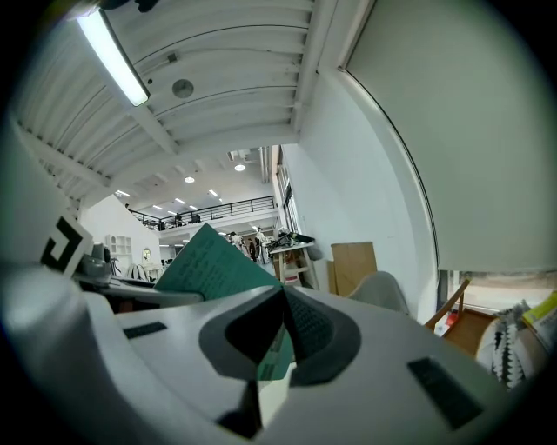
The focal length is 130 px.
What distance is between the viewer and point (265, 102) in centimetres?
134.0

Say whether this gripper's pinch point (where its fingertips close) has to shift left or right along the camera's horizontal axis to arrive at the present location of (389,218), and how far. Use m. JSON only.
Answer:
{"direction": "right", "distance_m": 0.656}

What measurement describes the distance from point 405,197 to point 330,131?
0.928 metres

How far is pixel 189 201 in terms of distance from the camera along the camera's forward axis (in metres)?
5.340

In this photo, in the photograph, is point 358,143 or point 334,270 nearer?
point 358,143

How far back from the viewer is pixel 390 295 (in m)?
0.652

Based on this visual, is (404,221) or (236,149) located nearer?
(404,221)

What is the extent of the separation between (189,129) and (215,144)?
0.446 metres

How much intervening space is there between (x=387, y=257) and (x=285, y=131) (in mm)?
2057

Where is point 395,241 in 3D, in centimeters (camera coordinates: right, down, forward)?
(67.9, 11.1, 65.2)

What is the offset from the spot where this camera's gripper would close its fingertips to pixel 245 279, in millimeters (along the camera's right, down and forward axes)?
(-44, 23, 58)

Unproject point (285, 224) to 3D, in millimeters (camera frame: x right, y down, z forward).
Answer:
(60, 71, 5340)

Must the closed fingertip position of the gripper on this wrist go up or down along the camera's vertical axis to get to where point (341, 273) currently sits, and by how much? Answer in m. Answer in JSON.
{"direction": "down", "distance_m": 0.490}

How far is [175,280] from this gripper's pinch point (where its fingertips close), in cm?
11.8

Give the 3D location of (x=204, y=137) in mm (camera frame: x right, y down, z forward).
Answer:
(-1201, -1291, 1603)

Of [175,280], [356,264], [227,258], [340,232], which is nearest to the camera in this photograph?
[175,280]

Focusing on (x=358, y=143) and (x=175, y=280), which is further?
(x=358, y=143)

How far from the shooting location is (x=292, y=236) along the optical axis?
2.080 meters

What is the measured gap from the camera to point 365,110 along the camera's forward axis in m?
0.638

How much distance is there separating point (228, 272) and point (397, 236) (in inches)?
34.78

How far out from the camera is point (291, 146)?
232.5 centimetres

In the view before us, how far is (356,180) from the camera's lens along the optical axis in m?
0.916

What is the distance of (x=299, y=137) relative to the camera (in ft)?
6.019

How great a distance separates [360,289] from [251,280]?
101.6cm

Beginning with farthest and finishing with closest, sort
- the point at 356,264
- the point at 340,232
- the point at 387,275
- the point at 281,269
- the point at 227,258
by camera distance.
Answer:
1. the point at 281,269
2. the point at 340,232
3. the point at 356,264
4. the point at 387,275
5. the point at 227,258

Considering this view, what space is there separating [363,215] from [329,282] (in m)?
1.085

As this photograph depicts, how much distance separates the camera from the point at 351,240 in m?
1.135
